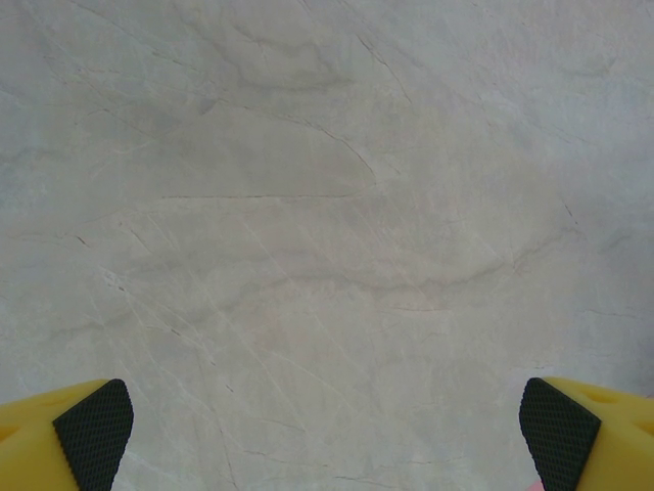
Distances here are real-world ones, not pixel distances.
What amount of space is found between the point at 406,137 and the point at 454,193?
1.88 inches

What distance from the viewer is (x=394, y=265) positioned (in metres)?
0.238

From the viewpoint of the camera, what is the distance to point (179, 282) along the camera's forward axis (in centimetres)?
19.5

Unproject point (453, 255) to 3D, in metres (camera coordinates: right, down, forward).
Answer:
(0.083, 0.005, 0.253)

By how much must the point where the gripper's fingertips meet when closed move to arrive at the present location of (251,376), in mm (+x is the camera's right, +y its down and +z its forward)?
(-36, 31, 112)

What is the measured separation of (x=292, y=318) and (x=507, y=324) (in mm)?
148

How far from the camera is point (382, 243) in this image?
0.775 feet

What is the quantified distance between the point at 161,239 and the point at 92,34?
0.336ft

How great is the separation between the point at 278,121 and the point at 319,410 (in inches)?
6.24

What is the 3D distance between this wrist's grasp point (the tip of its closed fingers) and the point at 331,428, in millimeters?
140

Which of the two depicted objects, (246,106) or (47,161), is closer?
(47,161)

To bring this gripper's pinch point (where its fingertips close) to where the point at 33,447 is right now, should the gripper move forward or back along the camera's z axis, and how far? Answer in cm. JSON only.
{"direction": "back", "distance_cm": 2.9}

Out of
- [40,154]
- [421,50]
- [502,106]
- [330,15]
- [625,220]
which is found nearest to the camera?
[40,154]

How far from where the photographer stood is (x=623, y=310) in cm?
30.6

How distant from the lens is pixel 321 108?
0.228 metres

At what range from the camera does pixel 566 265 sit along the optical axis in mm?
288

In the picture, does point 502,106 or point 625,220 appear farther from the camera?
point 625,220

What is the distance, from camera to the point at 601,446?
68 mm

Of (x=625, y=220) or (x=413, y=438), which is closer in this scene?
(x=413, y=438)

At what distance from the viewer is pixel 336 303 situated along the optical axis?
0.223m

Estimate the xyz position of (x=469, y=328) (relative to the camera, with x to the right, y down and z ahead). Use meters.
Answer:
(0.094, 0.052, 0.254)

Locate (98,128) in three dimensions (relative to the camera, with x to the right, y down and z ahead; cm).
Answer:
(-10.4, -5.6, 18.7)

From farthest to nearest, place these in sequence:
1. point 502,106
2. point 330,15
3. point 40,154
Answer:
point 502,106 → point 330,15 → point 40,154

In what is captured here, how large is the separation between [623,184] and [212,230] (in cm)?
31.9

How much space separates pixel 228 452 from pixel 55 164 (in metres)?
0.159

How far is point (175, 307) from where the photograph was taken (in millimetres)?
194

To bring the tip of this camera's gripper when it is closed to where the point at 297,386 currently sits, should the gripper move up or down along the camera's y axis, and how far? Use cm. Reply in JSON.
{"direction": "down", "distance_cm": 3.9}
